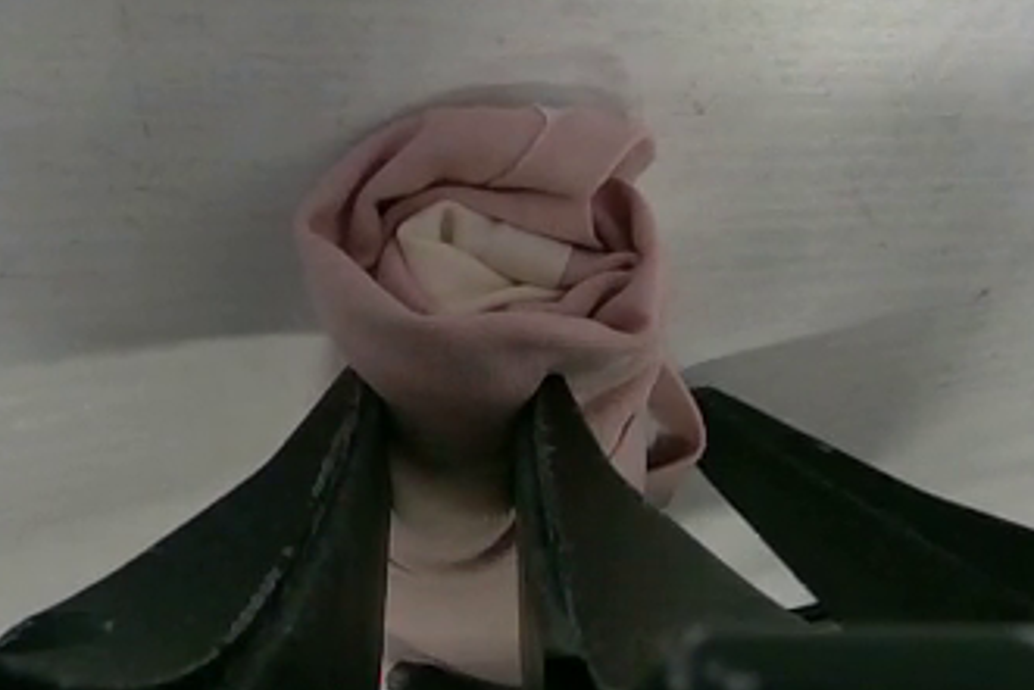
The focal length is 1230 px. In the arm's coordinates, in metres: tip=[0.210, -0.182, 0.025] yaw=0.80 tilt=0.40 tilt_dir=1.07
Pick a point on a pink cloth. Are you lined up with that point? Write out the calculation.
Pink cloth: at (457, 329)
Spot straight below the gripper: (461, 389)
Offset right in the picture ≈ -0.003 m
Offset up in the picture ≈ 0.021 m
Picture right, in the arm's axes = (cos(yaw), sin(yaw)) = (cos(0.80), sin(0.80)) = (0.697, 0.717)
Picture up, in the arm's axes = (-sin(yaw), cos(yaw)) = (-0.717, 0.697)
Move = offset right * picture right + offset up * picture up = -0.003 * (0.697, 0.717) + 0.021 * (-0.717, 0.697) = (-0.017, 0.012) m
Goal = tip + move = (0.210, -0.182) + (-0.017, 0.012) = (0.193, -0.170) m
Distance to move = sqrt((-0.017)^2 + 0.012^2) = 0.021 m
Lined up (within 0.02 m)? 0.021 >= 0.02, so no
